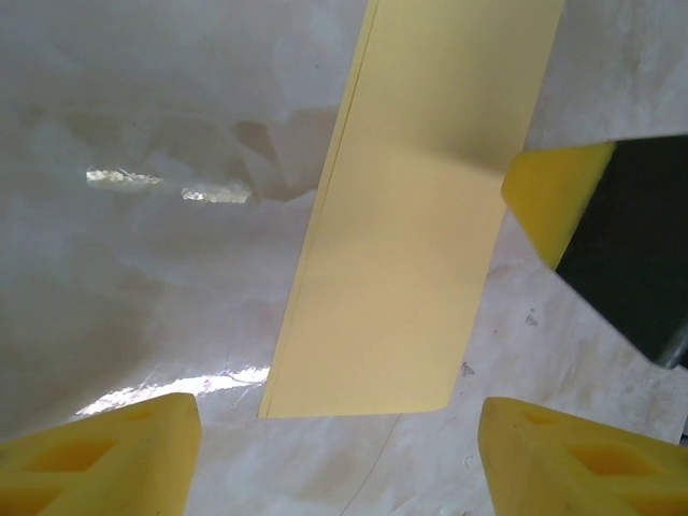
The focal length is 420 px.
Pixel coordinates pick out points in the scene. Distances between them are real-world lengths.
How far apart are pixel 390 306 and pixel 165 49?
106mm

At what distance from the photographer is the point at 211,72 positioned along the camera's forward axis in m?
0.101

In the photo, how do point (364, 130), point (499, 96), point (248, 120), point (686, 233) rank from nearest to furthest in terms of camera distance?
point (686, 233), point (248, 120), point (364, 130), point (499, 96)

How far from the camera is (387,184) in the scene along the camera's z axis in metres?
0.142

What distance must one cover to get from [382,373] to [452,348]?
41 mm

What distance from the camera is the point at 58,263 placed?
91 mm

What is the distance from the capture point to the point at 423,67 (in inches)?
5.52

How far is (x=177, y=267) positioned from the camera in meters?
0.106

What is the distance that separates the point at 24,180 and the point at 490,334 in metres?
0.187

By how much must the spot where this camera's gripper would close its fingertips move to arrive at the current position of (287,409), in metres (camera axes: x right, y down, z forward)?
(-0.017, 0.013, 0.043)

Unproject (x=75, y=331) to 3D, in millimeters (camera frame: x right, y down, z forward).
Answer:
(-59, 16, 95)

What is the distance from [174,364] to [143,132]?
0.059 metres

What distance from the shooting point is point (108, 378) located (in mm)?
102

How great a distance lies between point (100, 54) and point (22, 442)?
0.075 metres

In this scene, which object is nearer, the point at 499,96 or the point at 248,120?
the point at 248,120

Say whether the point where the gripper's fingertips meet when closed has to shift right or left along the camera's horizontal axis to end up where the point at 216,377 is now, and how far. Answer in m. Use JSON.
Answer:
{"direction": "left", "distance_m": 0.035}

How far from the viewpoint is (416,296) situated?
0.535 feet

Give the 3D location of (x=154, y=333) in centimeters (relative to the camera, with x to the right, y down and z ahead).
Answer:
(-4.6, 1.8, 10.6)

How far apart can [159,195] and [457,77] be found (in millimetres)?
111

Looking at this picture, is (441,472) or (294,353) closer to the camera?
(294,353)

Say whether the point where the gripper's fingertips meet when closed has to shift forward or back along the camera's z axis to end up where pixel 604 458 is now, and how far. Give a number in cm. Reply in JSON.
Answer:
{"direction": "back", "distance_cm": 2.3}

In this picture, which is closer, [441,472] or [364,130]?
[364,130]

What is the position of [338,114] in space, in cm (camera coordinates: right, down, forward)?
(0.0, -4.3, 12.4)

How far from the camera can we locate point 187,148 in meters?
0.101

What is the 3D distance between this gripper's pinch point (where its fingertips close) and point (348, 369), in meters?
0.056

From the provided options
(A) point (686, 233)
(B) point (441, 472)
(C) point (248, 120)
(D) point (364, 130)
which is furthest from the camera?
(B) point (441, 472)

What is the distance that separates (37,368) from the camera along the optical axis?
92 mm
